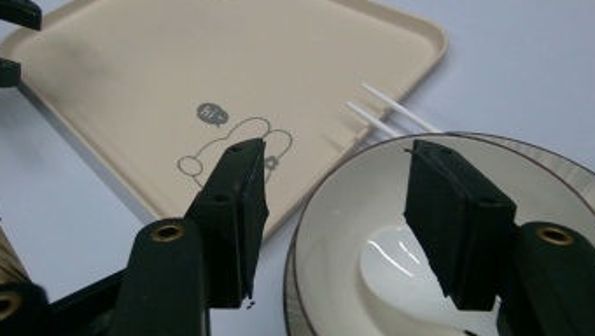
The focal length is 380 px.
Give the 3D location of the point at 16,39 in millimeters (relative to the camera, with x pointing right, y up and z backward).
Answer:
(-290, 133, -391)

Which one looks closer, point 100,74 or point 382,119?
point 382,119

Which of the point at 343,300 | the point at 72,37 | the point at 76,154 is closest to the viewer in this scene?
the point at 343,300

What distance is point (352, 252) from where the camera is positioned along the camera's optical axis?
0.18 meters

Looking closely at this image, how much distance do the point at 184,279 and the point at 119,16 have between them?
16.74 inches

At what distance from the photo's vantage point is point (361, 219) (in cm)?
18.3

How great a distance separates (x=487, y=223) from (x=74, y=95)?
1.186ft

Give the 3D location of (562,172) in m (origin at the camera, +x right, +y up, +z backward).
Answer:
(0.145, -0.002, -0.204)

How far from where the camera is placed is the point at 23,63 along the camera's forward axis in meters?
0.38

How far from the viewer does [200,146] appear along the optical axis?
0.28 meters

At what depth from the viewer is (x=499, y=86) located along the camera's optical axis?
0.28m

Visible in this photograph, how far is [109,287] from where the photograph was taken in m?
0.07

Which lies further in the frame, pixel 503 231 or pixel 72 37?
pixel 72 37

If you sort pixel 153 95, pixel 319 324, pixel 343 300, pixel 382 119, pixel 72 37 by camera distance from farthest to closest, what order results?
pixel 72 37 → pixel 153 95 → pixel 382 119 → pixel 343 300 → pixel 319 324

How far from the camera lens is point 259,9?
1.233 ft

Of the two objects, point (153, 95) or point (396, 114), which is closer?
point (396, 114)

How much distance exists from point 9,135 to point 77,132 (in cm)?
7.1

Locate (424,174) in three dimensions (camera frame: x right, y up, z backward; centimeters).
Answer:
(3.1, -0.1, -9.4)

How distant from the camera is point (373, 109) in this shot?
11.13 inches

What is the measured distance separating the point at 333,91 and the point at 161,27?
0.20 meters

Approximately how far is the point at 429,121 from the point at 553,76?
10.6 centimetres

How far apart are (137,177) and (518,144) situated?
0.25 meters

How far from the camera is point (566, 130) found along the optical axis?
0.829ft
